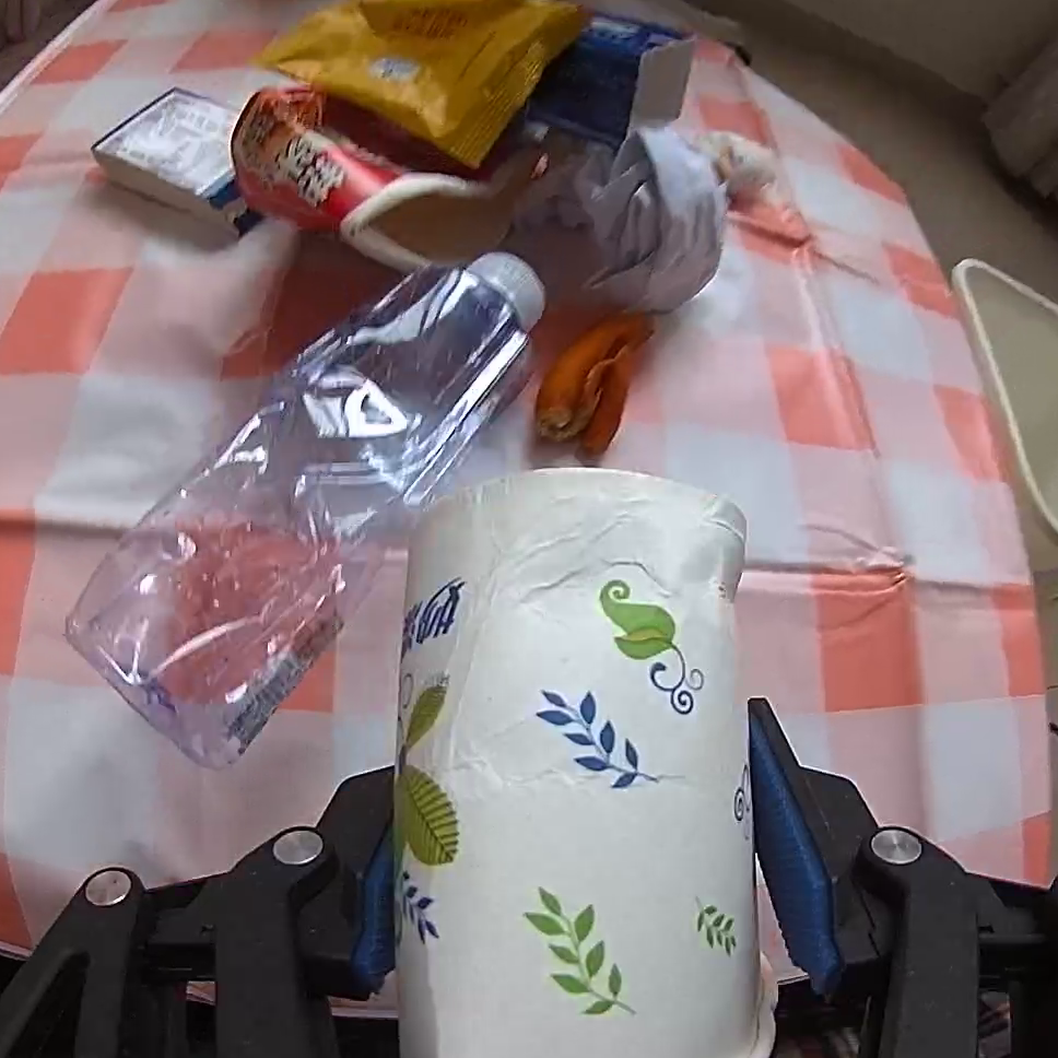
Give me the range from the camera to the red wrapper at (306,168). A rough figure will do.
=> about 0.17 metres
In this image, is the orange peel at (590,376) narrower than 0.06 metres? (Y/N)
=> Y
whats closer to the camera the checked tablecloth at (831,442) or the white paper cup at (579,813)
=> the white paper cup
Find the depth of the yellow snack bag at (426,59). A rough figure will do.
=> about 0.21 metres
